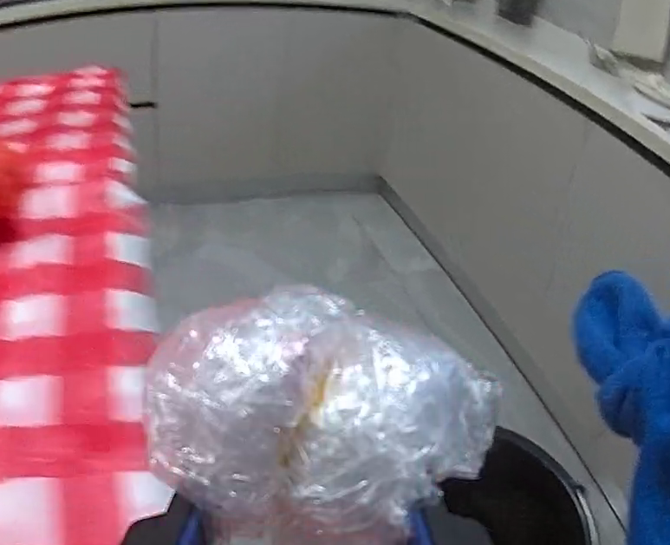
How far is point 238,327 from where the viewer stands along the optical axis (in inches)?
3.76

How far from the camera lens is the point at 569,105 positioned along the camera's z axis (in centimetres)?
116.9

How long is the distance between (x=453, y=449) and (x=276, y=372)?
0.040 m

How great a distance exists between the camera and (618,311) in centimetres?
18.2

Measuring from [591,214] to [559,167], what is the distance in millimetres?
154

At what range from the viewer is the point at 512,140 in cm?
137.9

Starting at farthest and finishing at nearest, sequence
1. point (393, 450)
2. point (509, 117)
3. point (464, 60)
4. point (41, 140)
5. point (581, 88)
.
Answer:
point (464, 60), point (509, 117), point (581, 88), point (41, 140), point (393, 450)

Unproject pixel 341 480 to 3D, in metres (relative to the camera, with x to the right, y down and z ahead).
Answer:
(0.001, 0.035, 0.086)

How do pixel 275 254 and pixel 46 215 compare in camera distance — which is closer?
pixel 46 215

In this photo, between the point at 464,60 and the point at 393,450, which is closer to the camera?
the point at 393,450

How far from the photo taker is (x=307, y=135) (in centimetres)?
193.6

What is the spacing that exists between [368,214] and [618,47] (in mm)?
1150

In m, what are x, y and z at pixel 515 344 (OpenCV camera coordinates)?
(0.537, 0.201, 1.500)

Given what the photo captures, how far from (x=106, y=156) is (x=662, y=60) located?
1.686 m

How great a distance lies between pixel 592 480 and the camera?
1.213 m

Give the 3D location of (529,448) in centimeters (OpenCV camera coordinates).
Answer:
(18.8, 16.3, 46.3)

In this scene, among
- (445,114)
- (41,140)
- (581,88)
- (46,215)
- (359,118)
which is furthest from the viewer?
(359,118)

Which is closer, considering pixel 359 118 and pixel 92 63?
pixel 92 63

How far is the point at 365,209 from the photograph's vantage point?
2098mm

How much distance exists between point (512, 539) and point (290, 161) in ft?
5.532

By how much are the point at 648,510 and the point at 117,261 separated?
0.277 meters

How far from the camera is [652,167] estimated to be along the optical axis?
97.2 centimetres

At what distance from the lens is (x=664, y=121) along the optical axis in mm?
1082
